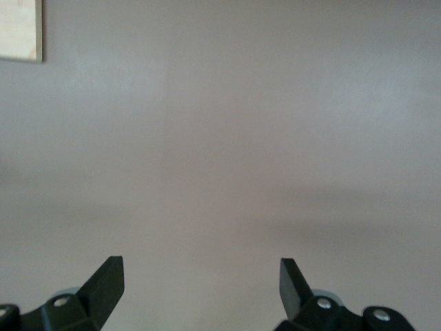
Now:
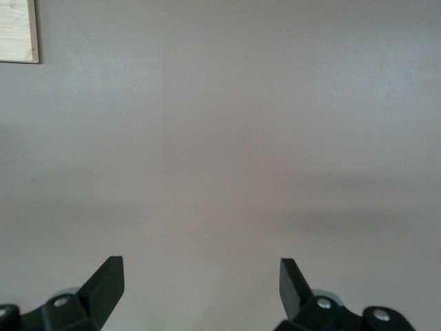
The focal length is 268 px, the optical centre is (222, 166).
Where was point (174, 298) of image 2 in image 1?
[167, 303]
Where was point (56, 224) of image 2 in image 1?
[50, 224]
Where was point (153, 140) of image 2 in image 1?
[154, 144]
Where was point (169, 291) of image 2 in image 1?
[162, 295]
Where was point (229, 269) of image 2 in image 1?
[224, 275]
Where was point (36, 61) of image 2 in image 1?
[40, 59]
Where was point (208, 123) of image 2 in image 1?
[209, 129]
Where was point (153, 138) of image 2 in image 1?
[154, 142]
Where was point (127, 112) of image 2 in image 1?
[129, 114]
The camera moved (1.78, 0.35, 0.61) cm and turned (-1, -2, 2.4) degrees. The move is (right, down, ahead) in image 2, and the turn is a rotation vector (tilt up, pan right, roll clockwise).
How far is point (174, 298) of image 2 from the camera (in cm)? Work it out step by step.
Same point in image 1: (167, 303)
Lens distortion: small
Without the rotation = (167, 303) rotated by (1, 2, -2.4) degrees = (183, 298)
Parallax in x = 183 - 174 = 9 px, too small to triangulate
Estimated depth ≈ 59.2 cm
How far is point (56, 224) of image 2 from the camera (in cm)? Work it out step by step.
Same point in image 1: (50, 224)
Lens distortion: small
Without the rotation = (50, 224) rotated by (1, 2, -2.4) degrees = (66, 225)
Parallax in x = 66 - 56 = 10 px
Pixels from centre = 66 - 222 = -156 px
Depth = (focal length × move right - pixels from centre × move ahead) / parallax = (268 × 1.78 - (-156) × 0.61) / 10 = (477.04 - (-95.16)) / 10 = 572.2 / 10 = 57.2 cm
